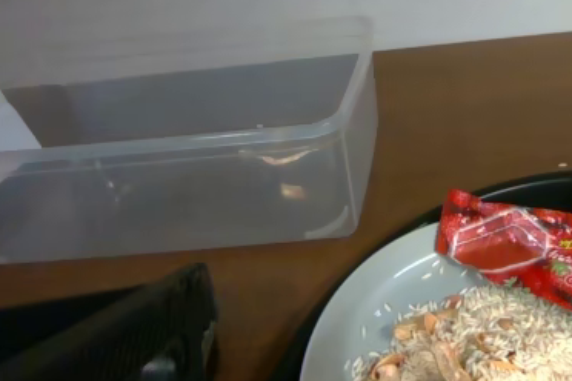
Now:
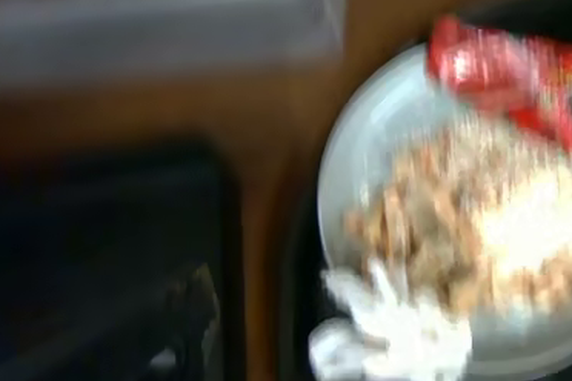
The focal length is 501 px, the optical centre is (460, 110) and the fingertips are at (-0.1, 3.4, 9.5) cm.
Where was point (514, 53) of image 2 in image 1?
[524, 222]
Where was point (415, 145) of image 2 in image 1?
[419, 313]
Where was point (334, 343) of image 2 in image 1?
out of view
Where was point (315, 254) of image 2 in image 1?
out of view
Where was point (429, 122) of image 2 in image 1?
[435, 291]
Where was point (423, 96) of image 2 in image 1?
[431, 267]
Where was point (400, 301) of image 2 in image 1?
out of view
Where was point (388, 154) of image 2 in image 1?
[388, 325]
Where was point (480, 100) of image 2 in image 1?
[490, 269]
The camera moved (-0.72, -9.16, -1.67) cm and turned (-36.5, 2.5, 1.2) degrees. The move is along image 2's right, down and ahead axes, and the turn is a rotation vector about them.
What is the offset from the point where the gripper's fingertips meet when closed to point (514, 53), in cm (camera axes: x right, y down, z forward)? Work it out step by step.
Match in image 1: (524, 222)
Lens distortion: small
With the camera's turn undone = (524, 222) rotated by (36.5, -2.5, -1.2) degrees = (504, -113)
Disparity in y = -113 − 53 = -166 px
Pixels from centre = -113 − 110 = -223 px
Depth = (focal length × move down − pixels from centre × move ahead) / disparity = (501 × (-9.16) − (-223) × (-1.67)) / (-166) = (-4589.16 − 372.41) / (-166) = -4961.57 / (-166) = 29.9 cm
Right of the camera = (x − centre x) × depth / focal length = (514 − 460) × 29.9 / 501 = 3.2 cm
Down from the camera = (y − centre y) × depth / focal length = (53 − 110) × 29.9 / 501 = -3.4 cm
Offset = (right, down, depth) − fingertips = (3.2, -3.4, 29.9) − (-0.1, 3.4, 9.5) = (3.3, -6.8, 20.4) cm
Between the fingers? no
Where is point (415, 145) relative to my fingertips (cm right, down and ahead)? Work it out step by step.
Match in image 1: (419, 313)
Lens distortion: small
With the camera's turn undone = (419, 313) rotated by (36.5, -2.5, -1.2) degrees = (399, -18)
Disparity in y = -18 − 145 = -163 px
Pixels from centre = -18 − 110 = -128 px
Depth = (focal length × move down − pixels from centre × move ahead) / disparity = (501 × (-9.16) − (-128) × (-1.67)) / (-163) = (-4589.16 − 213.76) / (-163) = -4802.92 / (-163) = 29.5 cm
Right of the camera = (x − centre x) × depth / focal length = (415 − 460) × 29.5 / 501 = -2.6 cm
Down from the camera = (y − centre y) × depth / focal length = (145 − 110) × 29.5 / 501 = 2.1 cm
Offset = (right, down, depth) − fingertips = (-2.6, 2.1, 29.5) − (-0.1, 3.4, 9.5) = (-2.5, -1.3, 20.0) cm
Between the fingers? no
